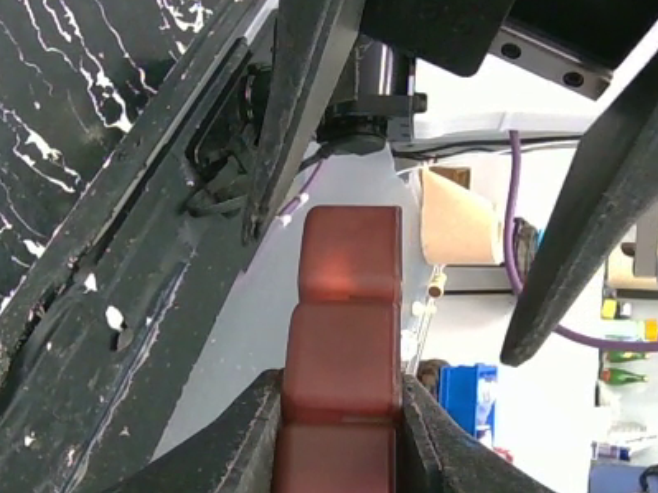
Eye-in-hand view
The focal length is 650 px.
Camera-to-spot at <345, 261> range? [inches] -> About 5.6 inches from the camera.
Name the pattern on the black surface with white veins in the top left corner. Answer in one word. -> Marbled
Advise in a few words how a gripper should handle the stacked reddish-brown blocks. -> Grip firmly and keep level
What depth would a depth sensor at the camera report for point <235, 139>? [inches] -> Estimated at 20.4 inches.
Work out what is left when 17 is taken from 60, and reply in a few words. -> Forty-three is left
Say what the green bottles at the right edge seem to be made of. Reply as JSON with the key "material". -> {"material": "glass"}
